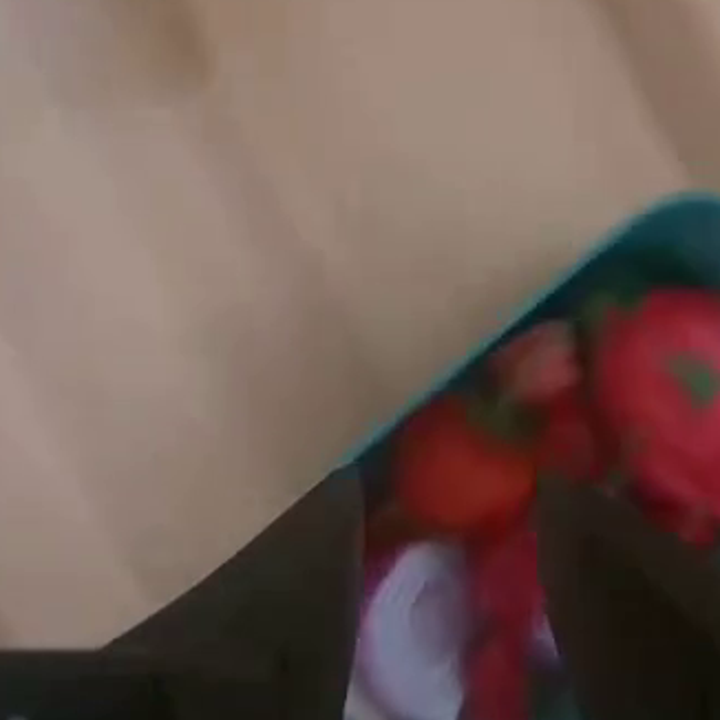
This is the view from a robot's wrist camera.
how far ahead along the gripper direction is the red strawberry @ (467, 473)

Approx. 58 millimeters.

up/down in my cam frame to face the teal tupperware @ (712, 241)

Up.

what's the side-to-side gap from the fingers to the teal tupperware @ (712, 241)

Right by 67 millimeters.

What forward distance along the gripper's pointing direction separates the fingertips from the teal tupperware @ (712, 241)?

Approx. 78 millimeters.

What side-to-side motion aligns the claw with the red strawberry @ (467, 473)?

Right by 7 millimeters.

